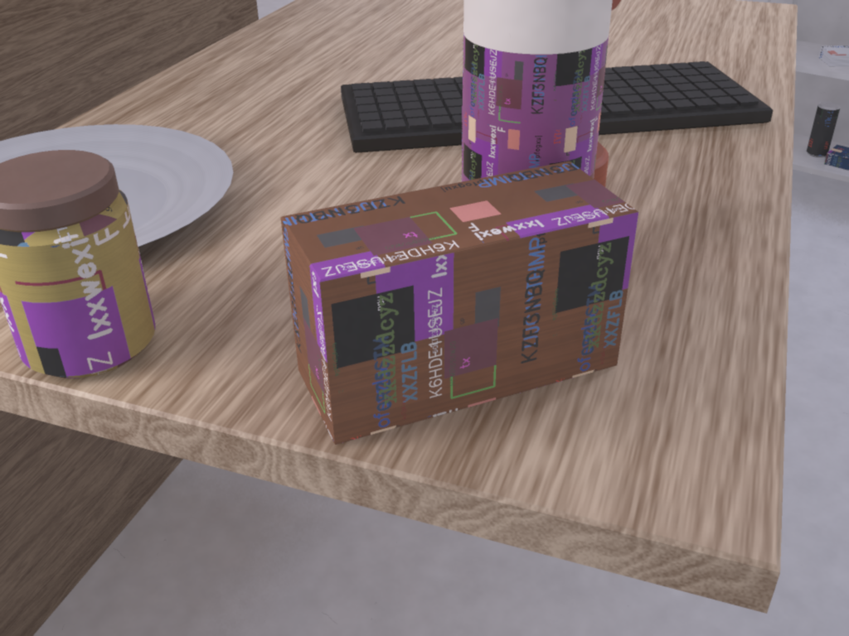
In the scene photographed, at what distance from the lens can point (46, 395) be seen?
0.461 m

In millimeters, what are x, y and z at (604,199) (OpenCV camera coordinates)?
(87, -57, 421)

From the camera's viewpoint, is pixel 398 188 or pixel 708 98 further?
pixel 708 98

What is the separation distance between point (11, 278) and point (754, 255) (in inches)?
17.15

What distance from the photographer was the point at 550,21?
41.8 centimetres

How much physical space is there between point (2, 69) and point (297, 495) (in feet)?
2.302

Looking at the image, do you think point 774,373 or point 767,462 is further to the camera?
point 774,373

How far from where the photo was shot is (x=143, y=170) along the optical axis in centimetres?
66.9

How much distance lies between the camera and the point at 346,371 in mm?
393

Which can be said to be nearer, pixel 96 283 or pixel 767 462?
pixel 767 462

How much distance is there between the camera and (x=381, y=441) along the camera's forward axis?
416 mm

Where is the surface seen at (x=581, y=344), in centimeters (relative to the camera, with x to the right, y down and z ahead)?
(8.0, 1.3, 44.3)

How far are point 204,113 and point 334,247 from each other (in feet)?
1.480

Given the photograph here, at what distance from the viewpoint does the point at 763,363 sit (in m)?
0.464

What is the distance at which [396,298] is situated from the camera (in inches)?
15.07

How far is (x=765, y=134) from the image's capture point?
2.376ft

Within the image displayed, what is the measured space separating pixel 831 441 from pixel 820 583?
0.300m
